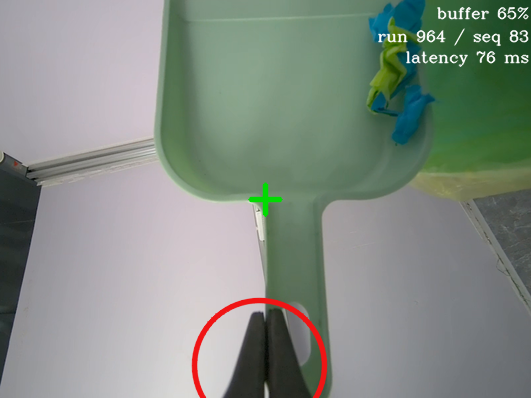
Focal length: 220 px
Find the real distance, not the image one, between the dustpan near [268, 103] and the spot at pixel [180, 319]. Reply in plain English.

Taking depth into account, the dustpan near [268, 103] and the spot at pixel [180, 319] are 44 cm apart.

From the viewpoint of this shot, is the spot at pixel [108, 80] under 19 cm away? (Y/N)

N.

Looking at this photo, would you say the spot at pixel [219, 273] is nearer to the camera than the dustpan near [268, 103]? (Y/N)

N.

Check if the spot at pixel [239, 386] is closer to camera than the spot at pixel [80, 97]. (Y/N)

Y.

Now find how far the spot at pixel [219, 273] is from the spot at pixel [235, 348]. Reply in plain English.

The spot at pixel [235, 348] and the spot at pixel [219, 273] are 13 cm apart.

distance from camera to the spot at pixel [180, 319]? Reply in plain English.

The spot at pixel [180, 319] has a depth from the camera of 44 cm.

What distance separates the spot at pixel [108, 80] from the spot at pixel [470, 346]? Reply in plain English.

From the spot at pixel [108, 80] to the spot at pixel [470, 346] it is 79 cm.

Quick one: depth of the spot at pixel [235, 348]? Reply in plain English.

By my estimate, the spot at pixel [235, 348] is 42 cm from the camera.

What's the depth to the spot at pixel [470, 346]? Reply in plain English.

In camera coordinates, the spot at pixel [470, 346] has a depth of 39 cm.

